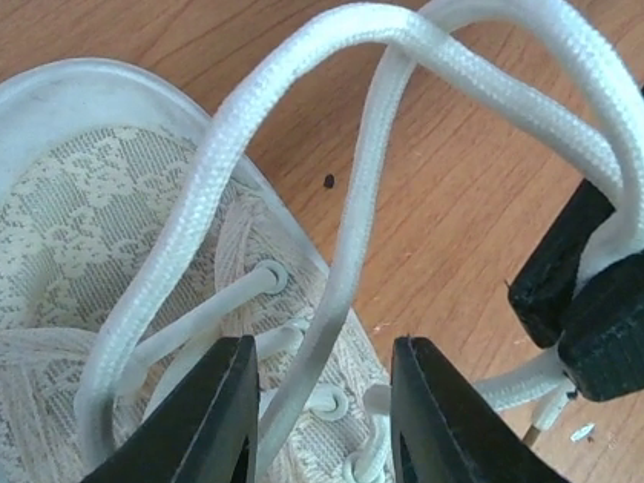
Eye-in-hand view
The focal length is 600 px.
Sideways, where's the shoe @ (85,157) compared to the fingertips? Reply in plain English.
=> 0.059 m to the left, more or less.
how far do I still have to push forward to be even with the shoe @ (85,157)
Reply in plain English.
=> Around 0.061 m to go.
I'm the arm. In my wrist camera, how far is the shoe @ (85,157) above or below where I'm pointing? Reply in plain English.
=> Jog 0.010 m up.
